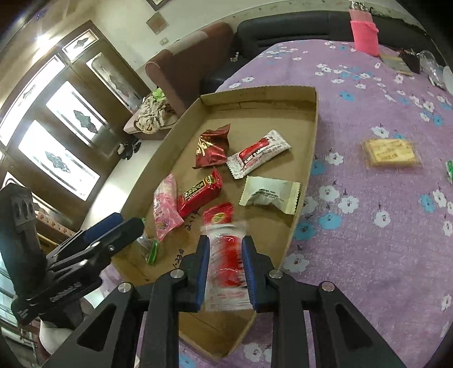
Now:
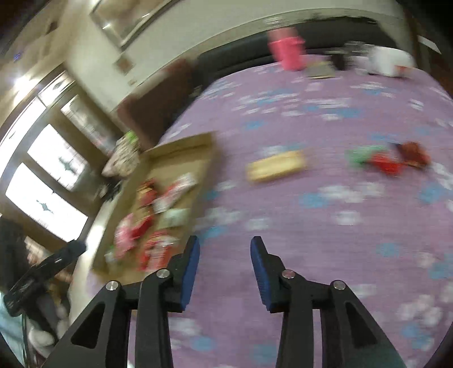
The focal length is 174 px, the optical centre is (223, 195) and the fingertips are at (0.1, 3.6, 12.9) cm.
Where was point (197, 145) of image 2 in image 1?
[287, 100]
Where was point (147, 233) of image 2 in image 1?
[208, 208]
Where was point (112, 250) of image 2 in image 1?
[145, 227]
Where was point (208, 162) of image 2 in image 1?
[310, 123]
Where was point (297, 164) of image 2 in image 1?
[414, 157]
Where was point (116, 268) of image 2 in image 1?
[151, 254]
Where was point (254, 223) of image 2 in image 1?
[376, 217]
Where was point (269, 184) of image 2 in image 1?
[385, 172]
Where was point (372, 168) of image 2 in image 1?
out of view
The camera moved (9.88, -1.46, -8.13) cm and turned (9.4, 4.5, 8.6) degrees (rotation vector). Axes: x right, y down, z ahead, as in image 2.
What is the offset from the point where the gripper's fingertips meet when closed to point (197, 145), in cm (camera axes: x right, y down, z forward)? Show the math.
Match in image 1: (287, 100)
Lens distortion: too large to triangulate
Depth by eye: about 32.7 cm
Right of the camera: about -5.1 cm
Down from the camera: about -9.7 cm
From the fingertips = (right, down, depth) - fingertips = (-5.1, -9.7, 32.7) - (0.1, 3.6, 12.9) = (-5.2, -13.3, 19.8) cm
Between the fingers? no
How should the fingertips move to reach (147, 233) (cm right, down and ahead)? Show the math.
Match in image 1: (208, 208)
Lens distortion: too large to triangulate
Depth by eye: about 27.0 cm
Right of the camera: about -12.9 cm
Down from the camera: about 6.4 cm
From the fingertips = (right, down, depth) - fingertips = (-12.9, 6.4, 27.0) - (0.1, 3.6, 12.9) = (-13.0, 2.8, 14.1) cm
Between the fingers? no
